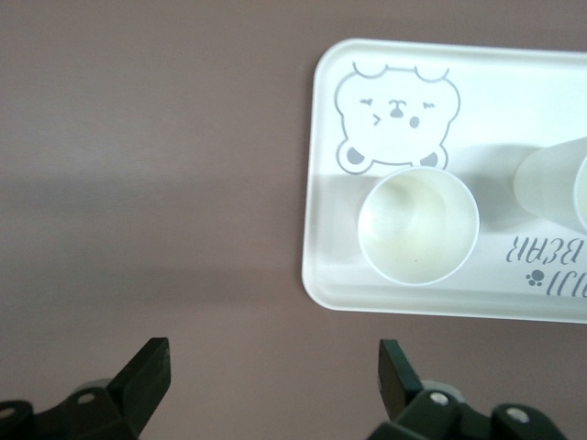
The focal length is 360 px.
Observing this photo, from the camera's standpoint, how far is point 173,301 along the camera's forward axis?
12.64 inches

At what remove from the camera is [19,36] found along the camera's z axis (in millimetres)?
288

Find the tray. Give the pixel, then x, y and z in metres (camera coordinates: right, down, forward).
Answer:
(514, 82), at (0.178, -0.116, 0.288)

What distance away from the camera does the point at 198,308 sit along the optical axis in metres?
0.322

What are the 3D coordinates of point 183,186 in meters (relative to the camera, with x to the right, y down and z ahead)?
(-0.097, -0.032, 0.305)

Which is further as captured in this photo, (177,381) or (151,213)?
(177,381)

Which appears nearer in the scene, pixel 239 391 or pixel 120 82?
pixel 120 82

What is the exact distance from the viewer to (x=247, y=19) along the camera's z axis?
285 mm

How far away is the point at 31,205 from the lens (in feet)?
1.013

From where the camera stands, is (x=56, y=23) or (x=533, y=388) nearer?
(x=56, y=23)

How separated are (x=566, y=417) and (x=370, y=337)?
205 millimetres

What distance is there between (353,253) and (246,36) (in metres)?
0.201

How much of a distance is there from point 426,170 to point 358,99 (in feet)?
0.287

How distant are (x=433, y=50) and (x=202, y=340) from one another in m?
0.319

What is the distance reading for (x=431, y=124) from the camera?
0.964 feet

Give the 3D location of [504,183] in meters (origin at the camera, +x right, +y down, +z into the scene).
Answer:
(0.178, -0.034, 0.302)

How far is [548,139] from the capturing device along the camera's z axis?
0.296 metres

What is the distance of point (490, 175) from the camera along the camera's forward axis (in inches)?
11.84
